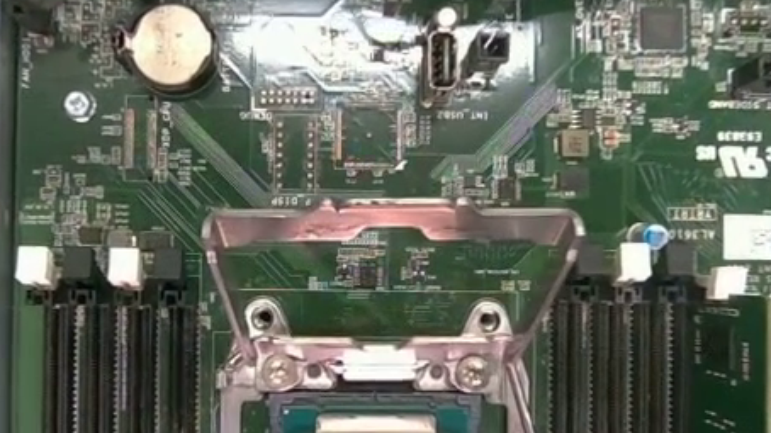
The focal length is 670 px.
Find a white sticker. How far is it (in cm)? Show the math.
Pixel: (746, 233)
Edge pixels: (748, 214), (748, 260)
Apparent size = 260 - 214 = 46 px
Actual size ≈ 1.2 cm
Distance from the camera = focal length * actual size / apparent size = 670 * 1.2 / 46 = 17.5 cm
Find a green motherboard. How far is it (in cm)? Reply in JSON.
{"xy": [700, 97], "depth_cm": 17.0}
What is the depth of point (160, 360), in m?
0.165
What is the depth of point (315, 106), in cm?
16.9
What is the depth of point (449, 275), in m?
0.169
